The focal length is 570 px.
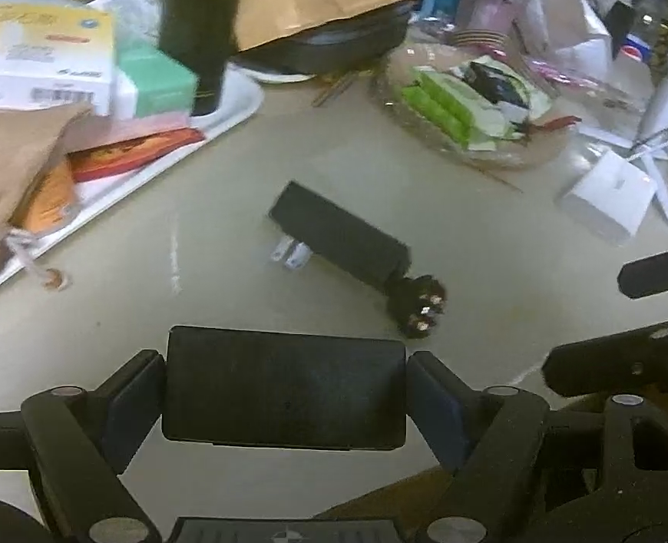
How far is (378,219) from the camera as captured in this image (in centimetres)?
44.5

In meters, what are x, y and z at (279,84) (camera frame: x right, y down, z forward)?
(-0.055, -0.191, 0.562)

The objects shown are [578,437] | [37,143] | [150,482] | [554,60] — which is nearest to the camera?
[578,437]

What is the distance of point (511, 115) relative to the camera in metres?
0.579

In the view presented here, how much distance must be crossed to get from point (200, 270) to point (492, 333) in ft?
0.662

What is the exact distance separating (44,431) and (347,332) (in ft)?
0.909

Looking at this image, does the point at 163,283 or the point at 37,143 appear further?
the point at 163,283

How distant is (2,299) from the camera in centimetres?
29.6

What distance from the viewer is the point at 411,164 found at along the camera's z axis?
1.691 ft

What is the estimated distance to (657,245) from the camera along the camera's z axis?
1.751 ft

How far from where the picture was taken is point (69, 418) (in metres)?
0.088

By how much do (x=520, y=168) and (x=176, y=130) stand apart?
13.54 inches

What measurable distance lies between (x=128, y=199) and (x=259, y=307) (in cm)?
12.9

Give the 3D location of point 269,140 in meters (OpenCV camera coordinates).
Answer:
(-0.055, -0.114, 0.484)

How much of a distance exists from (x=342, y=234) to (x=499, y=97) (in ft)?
1.068

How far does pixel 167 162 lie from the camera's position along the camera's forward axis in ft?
1.285

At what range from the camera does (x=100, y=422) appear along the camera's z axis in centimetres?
10.2

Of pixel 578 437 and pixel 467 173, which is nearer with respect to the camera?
pixel 578 437

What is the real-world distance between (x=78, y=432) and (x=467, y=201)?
1.467ft

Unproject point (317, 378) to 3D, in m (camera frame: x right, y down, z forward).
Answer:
(-0.004, 0.027, 0.141)

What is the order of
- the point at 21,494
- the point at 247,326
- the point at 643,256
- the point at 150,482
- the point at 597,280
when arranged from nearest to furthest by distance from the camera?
the point at 21,494 → the point at 150,482 → the point at 247,326 → the point at 597,280 → the point at 643,256

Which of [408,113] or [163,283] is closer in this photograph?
[163,283]

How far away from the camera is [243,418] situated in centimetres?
13.5
